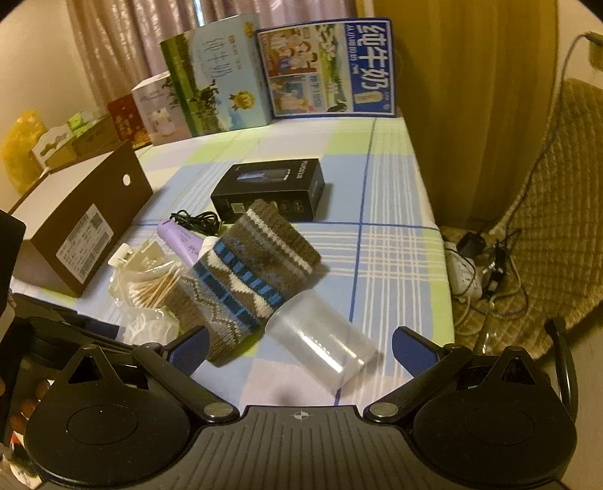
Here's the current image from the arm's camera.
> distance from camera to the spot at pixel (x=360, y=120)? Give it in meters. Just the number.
0.536
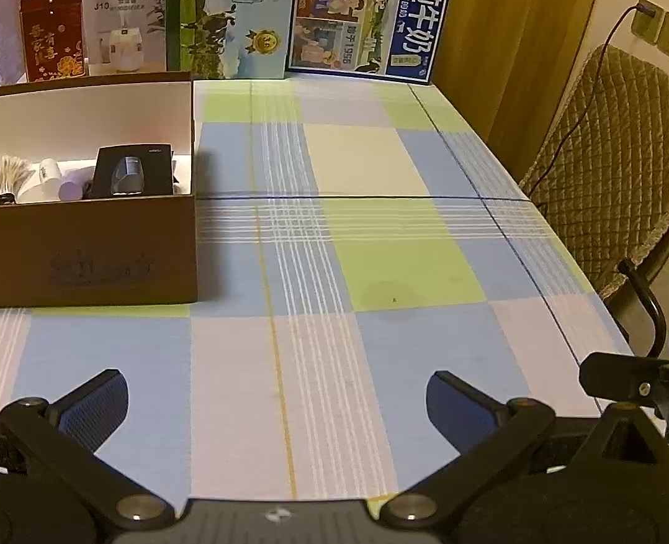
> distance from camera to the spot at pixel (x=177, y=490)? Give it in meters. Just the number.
0.277
